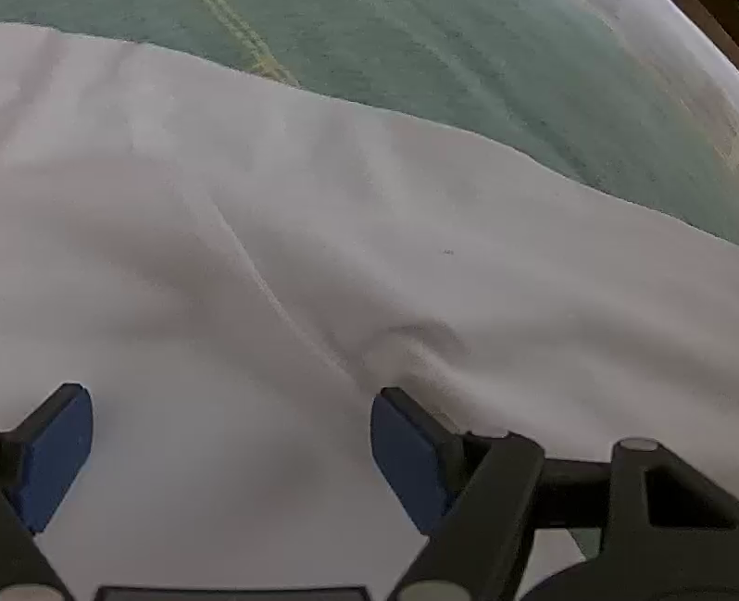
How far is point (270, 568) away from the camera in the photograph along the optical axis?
15.2cm

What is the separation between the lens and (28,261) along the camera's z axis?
6.24 inches

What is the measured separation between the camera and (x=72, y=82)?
0.186 meters

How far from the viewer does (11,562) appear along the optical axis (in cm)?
6.4

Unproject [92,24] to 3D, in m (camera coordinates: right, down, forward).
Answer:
(-0.091, -0.093, 0.206)

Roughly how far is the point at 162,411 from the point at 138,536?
1.21 inches

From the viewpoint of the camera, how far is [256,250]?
7.31 inches

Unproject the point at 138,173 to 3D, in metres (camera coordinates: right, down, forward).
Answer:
(-0.063, -0.035, 0.182)

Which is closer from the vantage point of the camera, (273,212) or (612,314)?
(273,212)

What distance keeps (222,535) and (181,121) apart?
0.118 meters

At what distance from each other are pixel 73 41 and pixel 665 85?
0.903 ft

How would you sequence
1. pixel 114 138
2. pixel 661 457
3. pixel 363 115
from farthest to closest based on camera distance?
1. pixel 363 115
2. pixel 114 138
3. pixel 661 457

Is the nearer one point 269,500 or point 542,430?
point 269,500

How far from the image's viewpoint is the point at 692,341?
0.792 feet

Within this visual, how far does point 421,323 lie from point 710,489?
0.385ft

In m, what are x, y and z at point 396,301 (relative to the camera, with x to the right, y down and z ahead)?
(0.008, 0.000, 0.196)

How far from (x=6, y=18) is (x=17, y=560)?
19.7 cm

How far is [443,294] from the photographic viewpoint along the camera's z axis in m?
0.204

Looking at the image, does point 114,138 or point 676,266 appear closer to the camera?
point 114,138

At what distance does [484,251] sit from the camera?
0.217 metres

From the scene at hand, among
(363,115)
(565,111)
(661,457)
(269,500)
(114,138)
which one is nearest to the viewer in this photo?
(661,457)

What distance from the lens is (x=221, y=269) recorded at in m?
0.179

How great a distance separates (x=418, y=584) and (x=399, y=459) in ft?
0.191
